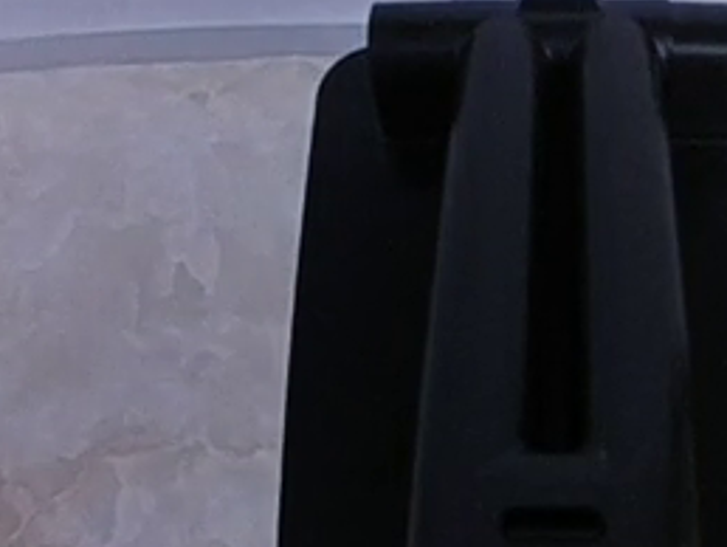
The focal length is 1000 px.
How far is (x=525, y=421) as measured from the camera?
0.079m

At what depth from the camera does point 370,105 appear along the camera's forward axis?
0.142m

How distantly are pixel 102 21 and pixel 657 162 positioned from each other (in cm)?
30.1

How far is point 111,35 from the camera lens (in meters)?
0.358

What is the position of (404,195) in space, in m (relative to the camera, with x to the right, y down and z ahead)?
(0.005, -0.010, 0.134)

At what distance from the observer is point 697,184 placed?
5.09 inches

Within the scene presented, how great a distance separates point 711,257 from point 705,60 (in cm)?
2.6

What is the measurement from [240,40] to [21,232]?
0.113 meters

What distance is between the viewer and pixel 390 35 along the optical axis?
12.9cm

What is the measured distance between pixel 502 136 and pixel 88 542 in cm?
17.8

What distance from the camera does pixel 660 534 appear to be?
68mm

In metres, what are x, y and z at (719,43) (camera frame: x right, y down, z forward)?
(0.045, -0.030, 0.121)

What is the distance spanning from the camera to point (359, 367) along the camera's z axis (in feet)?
0.401

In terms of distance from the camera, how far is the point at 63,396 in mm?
259

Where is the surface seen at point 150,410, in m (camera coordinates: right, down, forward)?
(-0.057, 0.035, 0.258)

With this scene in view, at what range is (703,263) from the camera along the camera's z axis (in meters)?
0.125
